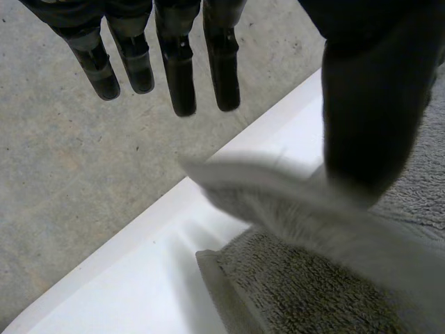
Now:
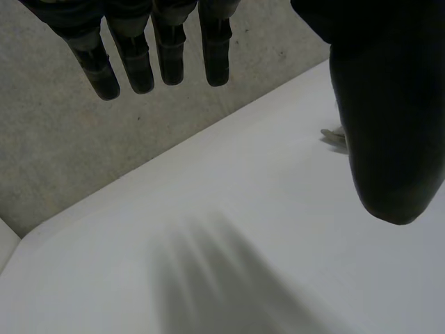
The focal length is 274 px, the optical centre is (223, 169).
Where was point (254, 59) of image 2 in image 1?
[266, 56]
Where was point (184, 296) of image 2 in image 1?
out of view
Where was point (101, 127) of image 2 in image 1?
[92, 166]
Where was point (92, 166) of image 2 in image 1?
[85, 219]
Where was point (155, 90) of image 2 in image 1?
[153, 109]
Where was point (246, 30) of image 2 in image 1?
[250, 24]
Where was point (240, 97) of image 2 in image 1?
[258, 103]
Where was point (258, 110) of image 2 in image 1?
[286, 110]
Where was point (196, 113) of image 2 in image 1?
[208, 131]
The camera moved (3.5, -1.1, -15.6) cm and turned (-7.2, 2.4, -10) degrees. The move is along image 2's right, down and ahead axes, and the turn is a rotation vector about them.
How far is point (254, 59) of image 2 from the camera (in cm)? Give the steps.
In image 1: (266, 56)
Lens distortion: small
Corrected for the turn = (266, 56) rotated by (7.2, -2.4, 10) degrees = (280, 23)
Shift in y = 23 − 59 = -36 px
Pixels from centre = 23 − 169 = -146 px
Depth = (focal length × move down − pixels from centre × move ahead) ÷ shift = (274 × (-1.1) − (-146) × (-15.6)) ÷ (-36) = (-301.4 − 2277.6) ÷ (-36) = -2579 ÷ (-36) = 71.6 cm
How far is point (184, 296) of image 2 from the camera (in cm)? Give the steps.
In image 1: out of view, so can't triangulate
Depth ≈ 23.6 cm
